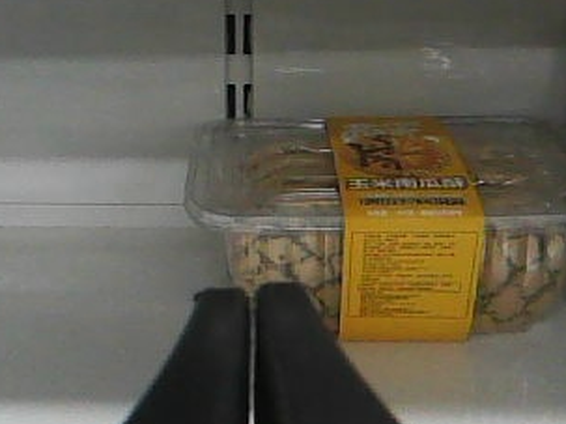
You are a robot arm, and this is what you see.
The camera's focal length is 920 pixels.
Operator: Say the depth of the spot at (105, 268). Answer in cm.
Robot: 62 cm.
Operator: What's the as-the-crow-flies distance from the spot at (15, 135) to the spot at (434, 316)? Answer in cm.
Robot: 31 cm.
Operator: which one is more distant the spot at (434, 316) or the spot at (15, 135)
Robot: The spot at (15, 135).
